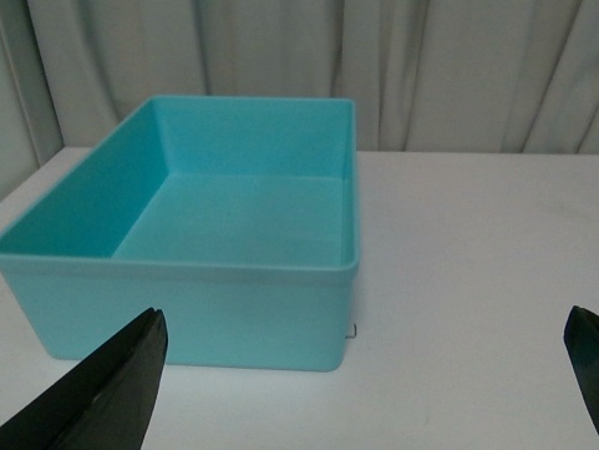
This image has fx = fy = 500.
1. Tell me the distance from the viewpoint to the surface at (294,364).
384 mm.
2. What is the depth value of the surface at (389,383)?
383 mm.
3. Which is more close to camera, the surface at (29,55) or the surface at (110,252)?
The surface at (110,252).
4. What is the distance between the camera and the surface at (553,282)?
486 mm.
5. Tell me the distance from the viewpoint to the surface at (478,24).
569 mm.
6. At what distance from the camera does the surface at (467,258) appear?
517 mm.
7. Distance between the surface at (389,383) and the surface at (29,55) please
567 mm.
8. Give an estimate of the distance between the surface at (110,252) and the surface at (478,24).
481 mm.
